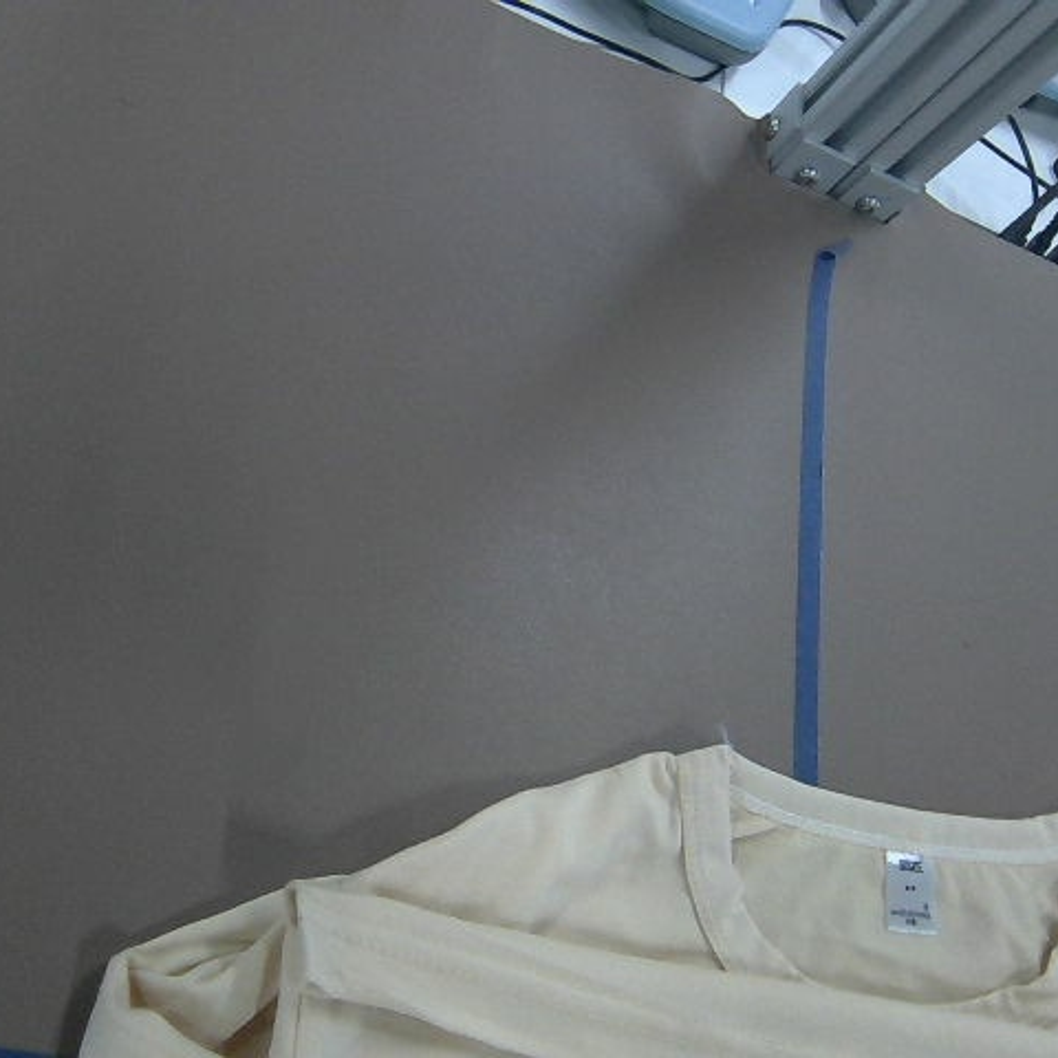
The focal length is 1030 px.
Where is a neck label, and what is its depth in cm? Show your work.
Location: (909, 869)
Endpoints: (912, 854), (912, 933)
Span in the image = 933 - 854 = 79 px
Physical span ≈ 2.6 cm
Depth = focal length * physical span / span in the image = 1030 * 2.6 / 79 = 33.9 cm
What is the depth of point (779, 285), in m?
0.425
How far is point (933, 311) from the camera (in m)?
0.455
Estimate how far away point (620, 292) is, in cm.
39.2
